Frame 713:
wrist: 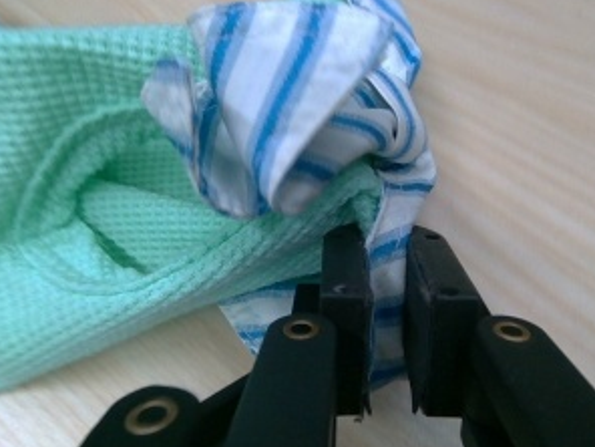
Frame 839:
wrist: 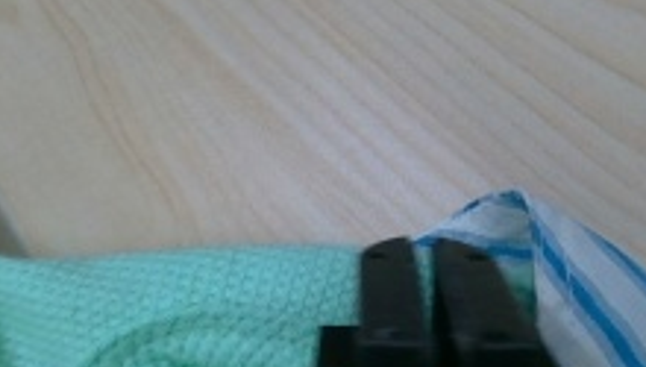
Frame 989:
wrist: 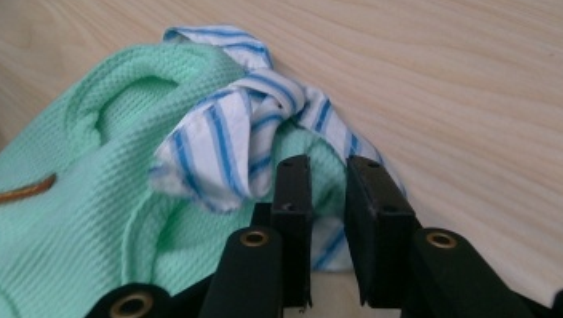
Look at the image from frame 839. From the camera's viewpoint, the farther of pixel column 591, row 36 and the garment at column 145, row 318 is pixel column 591, row 36.
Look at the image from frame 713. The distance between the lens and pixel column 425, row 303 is 0.07 m.
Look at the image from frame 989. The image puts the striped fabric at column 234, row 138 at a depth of 0.10 m.
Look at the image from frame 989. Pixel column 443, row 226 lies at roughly 0.13 m from the camera.
